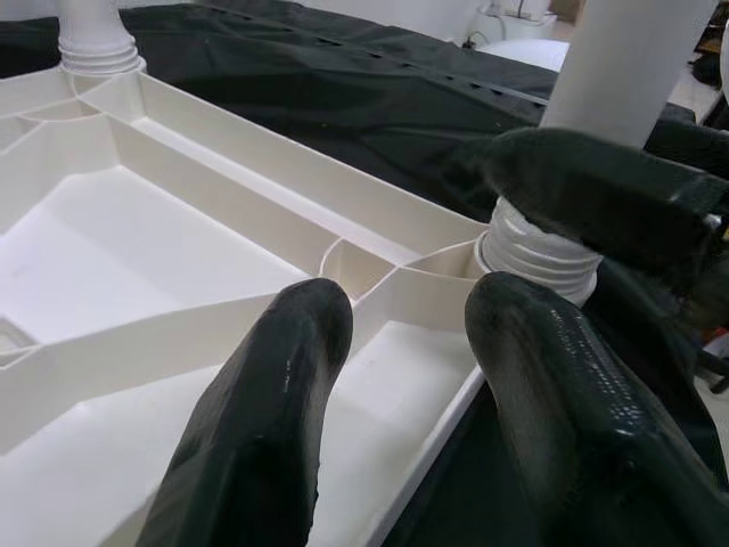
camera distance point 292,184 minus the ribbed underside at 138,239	3.9 cm.
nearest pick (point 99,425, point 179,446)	Point 179,446.
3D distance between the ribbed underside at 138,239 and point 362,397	14.3 cm.
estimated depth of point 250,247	23.6 cm.
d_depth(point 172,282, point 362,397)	3.9 cm.
